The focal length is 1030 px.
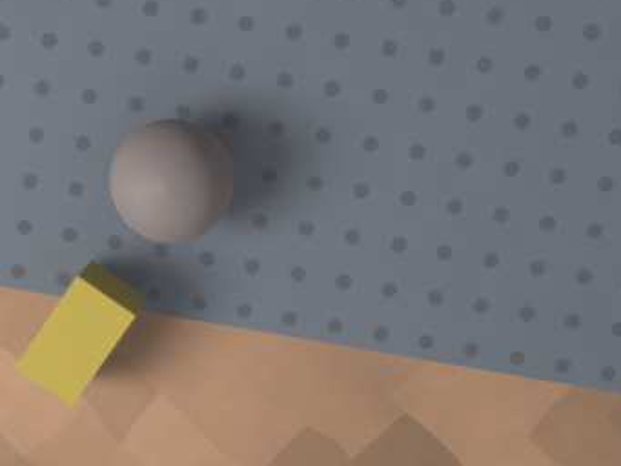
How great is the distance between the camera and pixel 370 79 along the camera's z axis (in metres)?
0.297

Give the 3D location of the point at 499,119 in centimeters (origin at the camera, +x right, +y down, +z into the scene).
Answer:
(5.3, -3.2, 30.1)

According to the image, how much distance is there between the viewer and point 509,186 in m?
0.304

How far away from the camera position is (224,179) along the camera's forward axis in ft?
0.899

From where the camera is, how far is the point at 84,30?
291 mm

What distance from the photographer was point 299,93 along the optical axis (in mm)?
297

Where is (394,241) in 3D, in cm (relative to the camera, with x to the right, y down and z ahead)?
(2.4, 0.2, 30.5)

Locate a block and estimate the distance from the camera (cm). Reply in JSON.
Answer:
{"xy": [81, 332], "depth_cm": 27.8}

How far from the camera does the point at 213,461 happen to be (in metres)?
0.313

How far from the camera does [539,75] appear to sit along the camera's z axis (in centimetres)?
29.9

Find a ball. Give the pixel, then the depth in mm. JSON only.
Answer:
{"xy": [172, 181], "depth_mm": 265}

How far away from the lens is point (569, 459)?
31.8 cm
